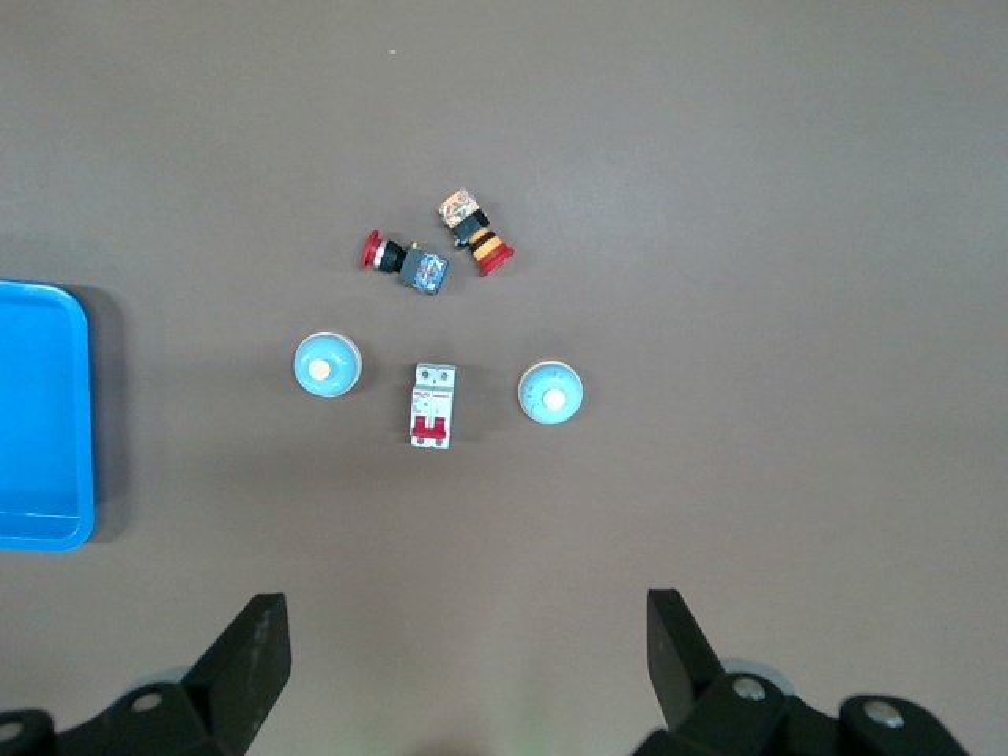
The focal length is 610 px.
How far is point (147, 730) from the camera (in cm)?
9.6
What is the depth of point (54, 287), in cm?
55.2
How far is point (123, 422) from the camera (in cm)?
60.9
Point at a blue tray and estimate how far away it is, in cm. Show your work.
Position in the image: (48, 487)
Opposite edges: (47, 285), (47, 550)
Size in the image = 550 - 285 = 265 px
Actual size ≈ 26.1 cm
Depth = focal length × actual size / size in the image = 610 × 26.1 / 265 = 60.1 cm
